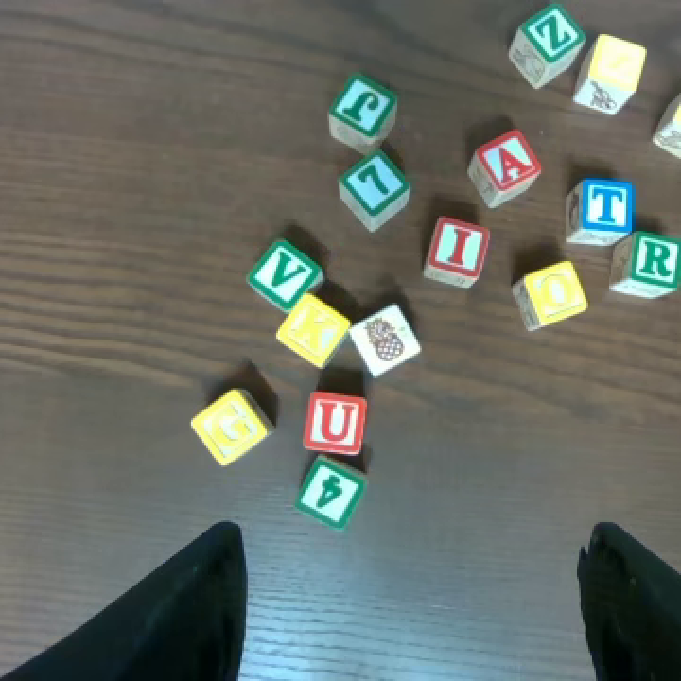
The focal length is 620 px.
Input: What distance along the pointing axis separates the jaws from the yellow block at [314, 328]?
A: 231 mm B: 130 mm
Output: A
Input: Estimate the left/right move needed to align the gripper with the yellow block at [314, 328].
A: left: 51 mm B: right: 51 mm
Output: A
